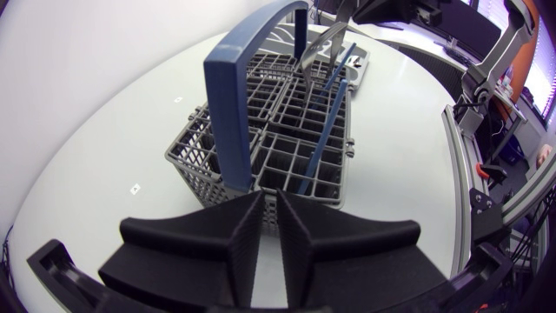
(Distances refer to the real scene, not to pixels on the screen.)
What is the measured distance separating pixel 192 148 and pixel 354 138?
274 millimetres

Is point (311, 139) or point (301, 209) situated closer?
point (301, 209)

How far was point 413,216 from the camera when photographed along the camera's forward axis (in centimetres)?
22.1

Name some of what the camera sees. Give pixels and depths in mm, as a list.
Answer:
- basket [278,139]: 161 mm

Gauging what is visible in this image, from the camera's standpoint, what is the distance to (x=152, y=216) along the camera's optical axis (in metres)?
0.230

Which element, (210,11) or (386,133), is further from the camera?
(210,11)

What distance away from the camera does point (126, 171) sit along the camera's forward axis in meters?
0.279

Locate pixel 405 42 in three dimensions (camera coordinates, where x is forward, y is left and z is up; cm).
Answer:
(84.3, -79.4, 58.4)

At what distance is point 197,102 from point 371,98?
396 millimetres

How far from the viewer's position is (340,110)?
0.192 meters

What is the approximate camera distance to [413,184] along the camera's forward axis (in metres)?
0.257

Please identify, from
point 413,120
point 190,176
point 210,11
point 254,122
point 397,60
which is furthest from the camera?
point 210,11

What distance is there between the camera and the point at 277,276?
0.185m

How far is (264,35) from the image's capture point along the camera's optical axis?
9.5 cm

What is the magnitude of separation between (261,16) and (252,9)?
104.8 cm

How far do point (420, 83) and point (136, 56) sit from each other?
3.071 feet

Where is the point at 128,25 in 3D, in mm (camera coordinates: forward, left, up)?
(408, 436, 357)

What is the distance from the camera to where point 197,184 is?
168mm
